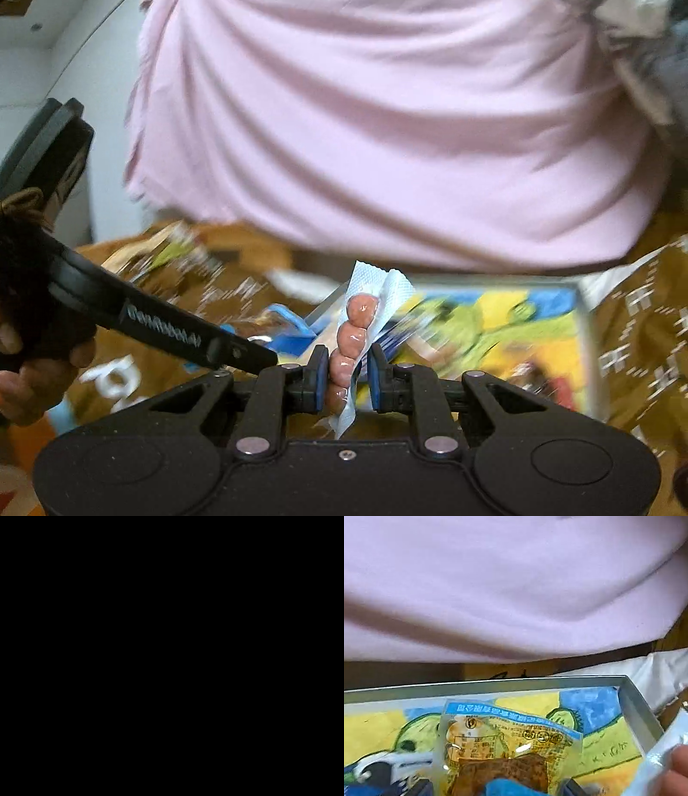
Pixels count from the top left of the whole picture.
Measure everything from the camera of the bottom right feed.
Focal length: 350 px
(1) Between the grey tray at (636, 705) and the point at (625, 618), how much farther out is the latter?
Solution: Something like 0.058 metres.
(2) Report the depth value at the pink sheet at (408, 516).
Solution: It's about 0.300 metres away.
(3) From the camera, how far is the point at (600, 726)?
Solution: Roughly 0.340 metres.
(4) What's the depth of the point at (588, 622) in this frame?
Solution: Somewhere near 0.381 metres.
(5) please estimate depth for the point at (557, 626)
Solution: It's roughly 0.365 metres from the lens.
(6) Pick the nearer of the point at (395, 572) and the point at (593, 666).
Solution: The point at (395, 572) is nearer.
(7) Estimate how far the pink sheet at (408, 516) lies from the point at (652, 516) in the physical scene.
Solution: Straight line: 0.291 metres.
(8) Quick one: depth of the point at (652, 516)?
Solution: Estimated at 0.396 metres.
